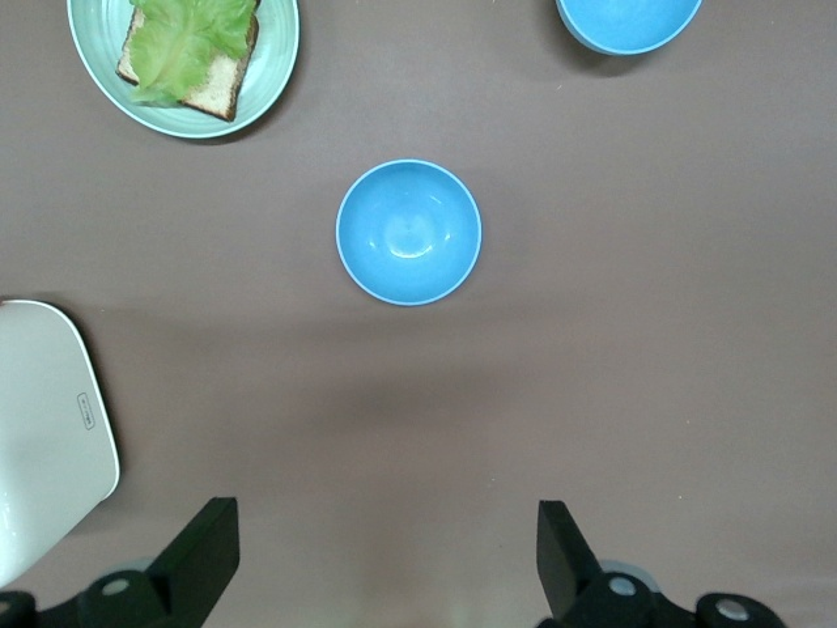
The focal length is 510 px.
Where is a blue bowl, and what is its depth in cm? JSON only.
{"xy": [408, 216], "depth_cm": 50.0}
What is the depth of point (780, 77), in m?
0.501
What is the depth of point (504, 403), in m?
0.569
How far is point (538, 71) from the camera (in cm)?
49.2
